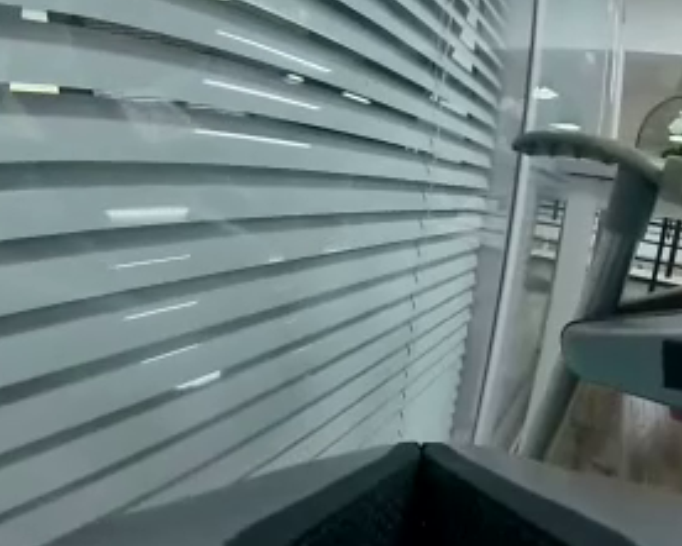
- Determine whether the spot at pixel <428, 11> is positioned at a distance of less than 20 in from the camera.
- yes
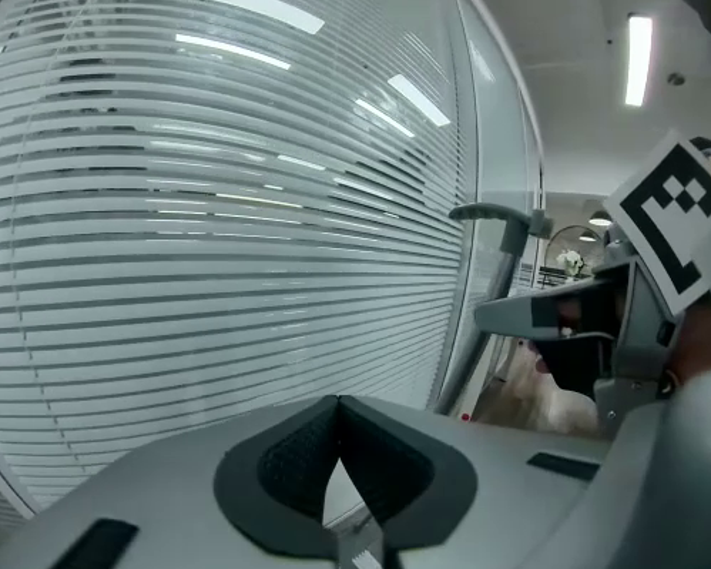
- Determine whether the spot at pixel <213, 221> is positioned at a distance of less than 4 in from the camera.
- no
